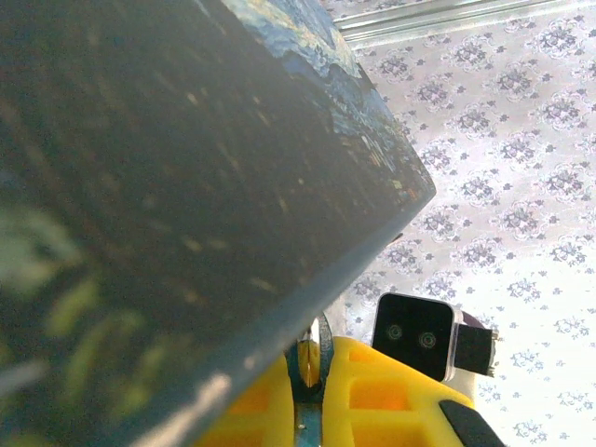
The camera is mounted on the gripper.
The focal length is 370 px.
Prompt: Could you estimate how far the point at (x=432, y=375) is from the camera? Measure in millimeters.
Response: 185 mm

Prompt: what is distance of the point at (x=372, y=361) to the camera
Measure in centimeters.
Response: 7.7 cm

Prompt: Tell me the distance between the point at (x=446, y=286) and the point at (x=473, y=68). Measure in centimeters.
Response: 38.1 cm

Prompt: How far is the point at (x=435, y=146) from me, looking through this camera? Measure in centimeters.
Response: 64.7 cm

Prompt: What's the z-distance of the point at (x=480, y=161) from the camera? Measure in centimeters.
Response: 62.3 cm

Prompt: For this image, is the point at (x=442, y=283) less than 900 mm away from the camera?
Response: Yes

